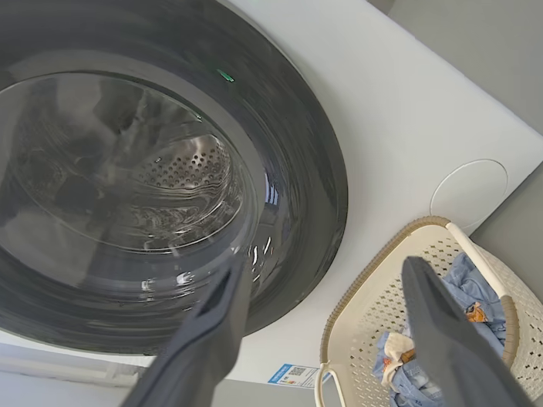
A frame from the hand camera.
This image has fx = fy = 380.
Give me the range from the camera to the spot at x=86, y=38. 32.4cm
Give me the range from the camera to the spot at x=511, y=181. 46.0cm
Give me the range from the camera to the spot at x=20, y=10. 29.9cm
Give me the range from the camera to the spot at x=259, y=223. 45.1cm
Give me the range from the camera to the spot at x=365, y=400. 50.1cm
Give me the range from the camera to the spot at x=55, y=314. 50.8cm
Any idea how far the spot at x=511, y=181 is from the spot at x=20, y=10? 53.0cm
